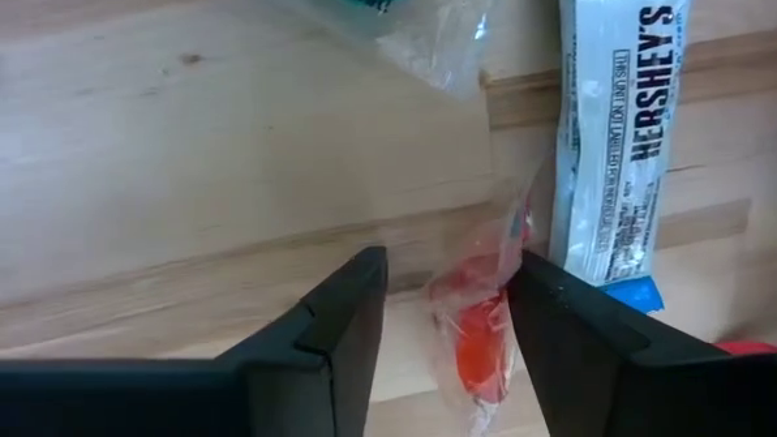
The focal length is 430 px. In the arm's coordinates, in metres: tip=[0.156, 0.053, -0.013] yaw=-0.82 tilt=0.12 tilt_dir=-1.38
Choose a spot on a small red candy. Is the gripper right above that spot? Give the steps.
Small red candy: pixel (476, 335)
Going straight down, the gripper lands at: (456, 272)
Gap right in the image ≈ 0.005 m
Gap up in the image ≈ -0.014 m
Image right, in the arm's axes = (cos(yaw), sin(yaw)) = (cos(-0.82), sin(-0.82)) = (0.682, -0.731)
Image up, in the arm's axes = (-sin(yaw), cos(yaw)) = (0.731, 0.682)
Move = gap right · image right + gap up · image up = 0.005 · (0.682, -0.731) + (-0.014) · (0.731, 0.682) = (-0.007, -0.013) m
New position = tip + move = (0.156, 0.053) + (-0.007, -0.013) = (0.149, 0.040) m
Length of the move = √((-0.007)² + (-0.013)²) = 0.015 m
Lined up (within 0.02 m)? 0.015 < 0.02, so yes
